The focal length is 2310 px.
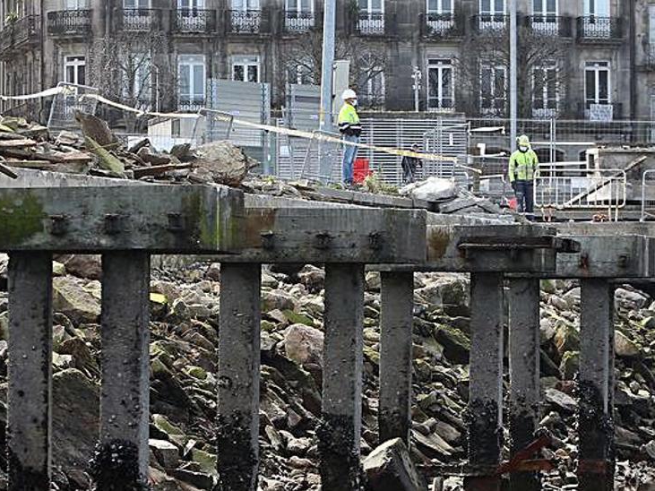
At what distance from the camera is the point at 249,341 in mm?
20129

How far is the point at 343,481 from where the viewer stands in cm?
2086

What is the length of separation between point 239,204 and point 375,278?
51.3 ft

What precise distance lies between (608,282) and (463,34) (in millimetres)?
52271

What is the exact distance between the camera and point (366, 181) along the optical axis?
37154 millimetres

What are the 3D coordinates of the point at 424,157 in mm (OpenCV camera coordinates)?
(1745, -1592, 41710)

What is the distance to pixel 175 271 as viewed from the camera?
3001 cm

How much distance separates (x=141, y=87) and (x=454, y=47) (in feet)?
37.3

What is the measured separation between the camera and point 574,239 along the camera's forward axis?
26.1 m

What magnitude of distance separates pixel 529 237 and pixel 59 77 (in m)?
53.1

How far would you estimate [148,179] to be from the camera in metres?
25.3

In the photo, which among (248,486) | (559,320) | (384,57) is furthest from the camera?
(384,57)

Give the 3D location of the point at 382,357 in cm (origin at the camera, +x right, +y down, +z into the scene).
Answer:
(56, 115, 2373)

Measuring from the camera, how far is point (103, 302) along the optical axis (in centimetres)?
1657

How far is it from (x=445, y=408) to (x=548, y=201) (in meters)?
27.1

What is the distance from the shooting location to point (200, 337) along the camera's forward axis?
25.4 meters

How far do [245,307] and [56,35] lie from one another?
5675 centimetres

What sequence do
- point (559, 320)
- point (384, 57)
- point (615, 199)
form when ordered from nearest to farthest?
point (559, 320) → point (615, 199) → point (384, 57)

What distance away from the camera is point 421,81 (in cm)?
7923

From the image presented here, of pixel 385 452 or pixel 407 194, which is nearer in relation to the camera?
pixel 385 452

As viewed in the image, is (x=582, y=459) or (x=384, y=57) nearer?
(x=582, y=459)

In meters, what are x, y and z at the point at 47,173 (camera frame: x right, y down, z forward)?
(-2.66, -0.69, 22.05)
